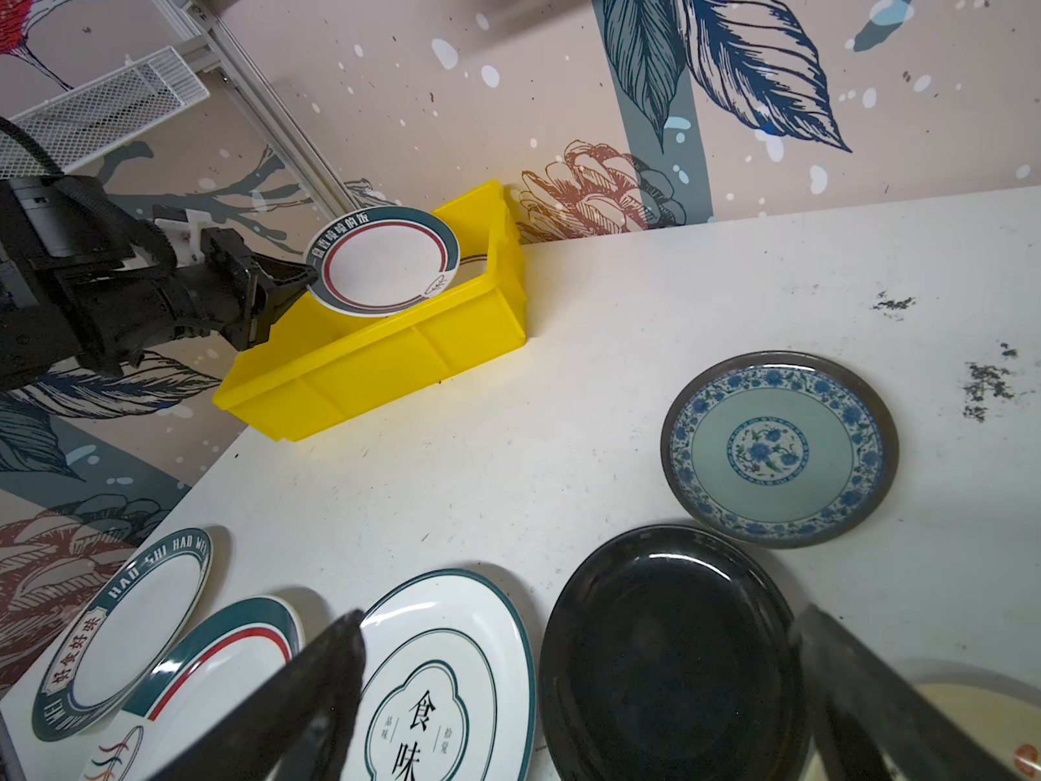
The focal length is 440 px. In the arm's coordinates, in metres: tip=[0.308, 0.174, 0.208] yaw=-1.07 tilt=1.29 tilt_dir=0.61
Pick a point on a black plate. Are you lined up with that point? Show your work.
Black plate: pixel (666, 662)
Where the gripper would land if lowered straight down: (721, 768)
Gap right in the image ≈ -0.022 m
Gap up in the image ≈ 0.046 m
Image right, in the arm's axes = (cos(yaw), sin(yaw)) = (cos(-1.07), sin(-1.07)) = (0.480, -0.877)
Image up, in the arm's axes = (-sin(yaw), cos(yaw)) = (0.877, 0.480)
Move = gap right × image right + gap up × image up = -0.022 × (0.480, -0.877) + 0.046 × (0.877, 0.480) = (0.030, 0.041) m
New position = tip + move = (0.308, 0.174) + (0.030, 0.041) = (0.338, 0.215) m
Distance to move = √(0.030² + 0.041²) = 0.051 m
Lined up (within 0.02 m)? 0.051 ≥ 0.02, so no
